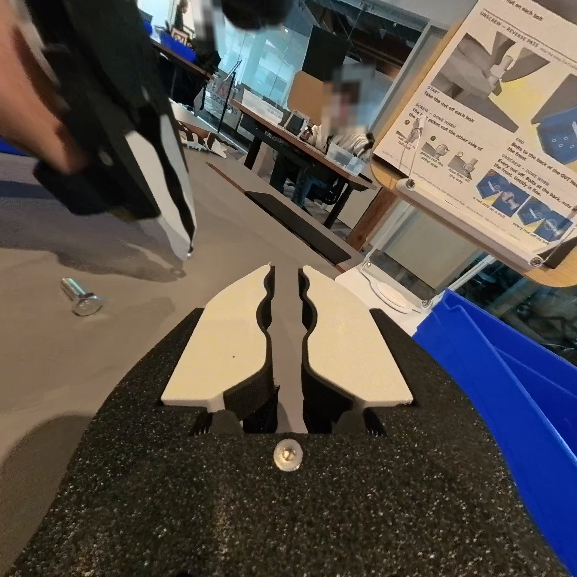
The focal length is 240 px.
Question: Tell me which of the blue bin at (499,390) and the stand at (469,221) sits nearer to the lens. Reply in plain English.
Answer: Closer: the blue bin

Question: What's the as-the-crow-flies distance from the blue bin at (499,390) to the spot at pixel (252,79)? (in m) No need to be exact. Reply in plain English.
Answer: It comes to 5.66 m.

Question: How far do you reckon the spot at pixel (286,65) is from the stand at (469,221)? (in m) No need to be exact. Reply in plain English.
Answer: That's roughly 5.06 m.

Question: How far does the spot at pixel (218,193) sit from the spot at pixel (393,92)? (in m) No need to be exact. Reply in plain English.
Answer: Close to 3.94 m.

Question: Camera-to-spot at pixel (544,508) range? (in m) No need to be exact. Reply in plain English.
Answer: It's 0.10 m away.

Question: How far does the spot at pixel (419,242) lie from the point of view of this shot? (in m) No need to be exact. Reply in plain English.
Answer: The camera is 3.44 m from the spot at pixel (419,242).

